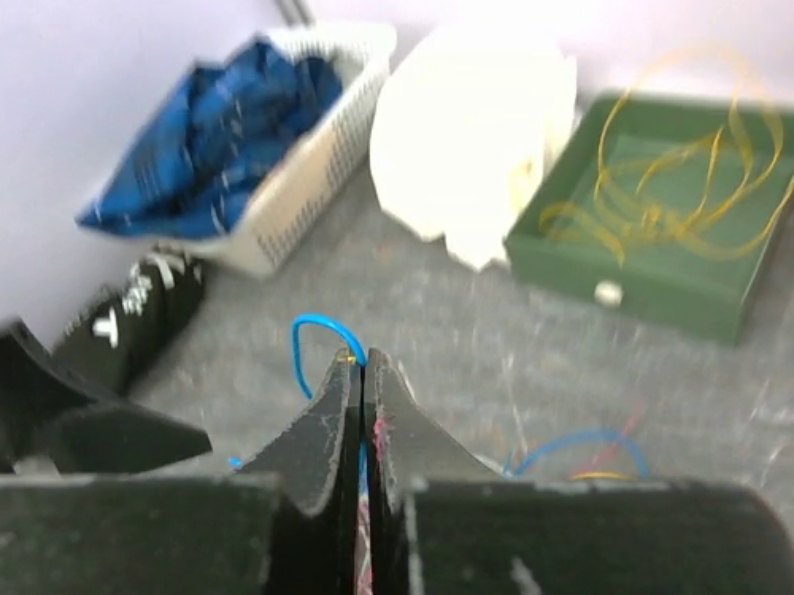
Operator: What's the blue cloth @ <234, 118>'s width, in centimetres? Number only.
Robot: 12
Operator: Is it the blue cloth @ <234, 118> or the green tray @ <674, 286> that's farther from the camera?
Robot: blue cloth
